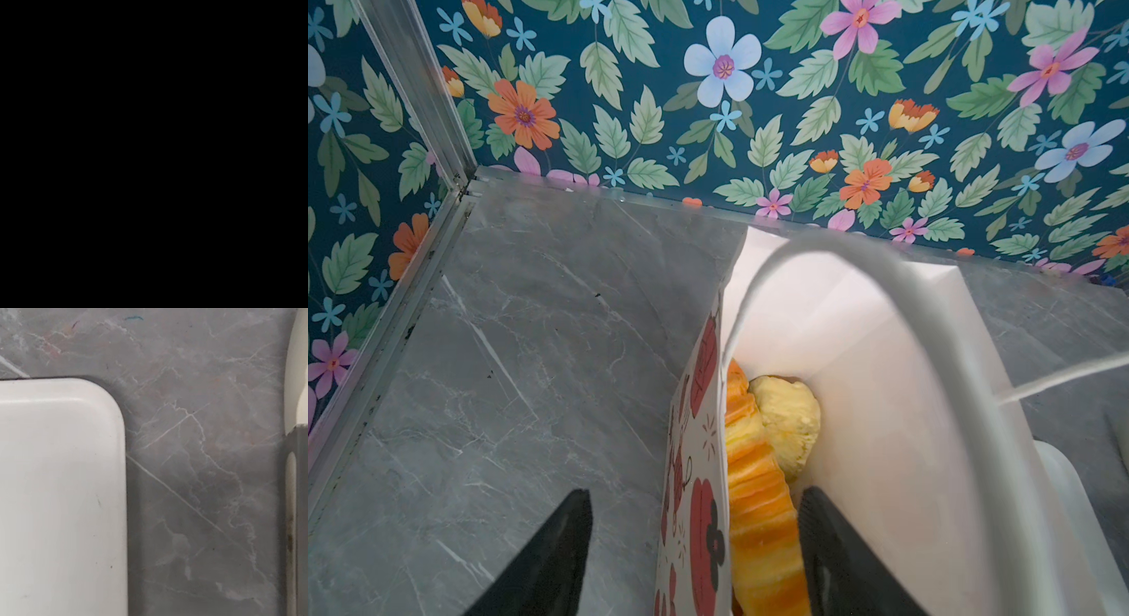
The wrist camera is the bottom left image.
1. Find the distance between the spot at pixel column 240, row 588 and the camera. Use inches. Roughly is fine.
roughly 8 in
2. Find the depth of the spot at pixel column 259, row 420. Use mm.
roughly 245 mm
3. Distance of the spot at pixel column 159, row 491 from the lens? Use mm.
roughly 225 mm
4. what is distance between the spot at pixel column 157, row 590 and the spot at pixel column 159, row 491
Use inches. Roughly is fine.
roughly 2 in
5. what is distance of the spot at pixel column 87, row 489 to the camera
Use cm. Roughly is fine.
roughly 22 cm
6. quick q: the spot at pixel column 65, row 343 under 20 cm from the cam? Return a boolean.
false
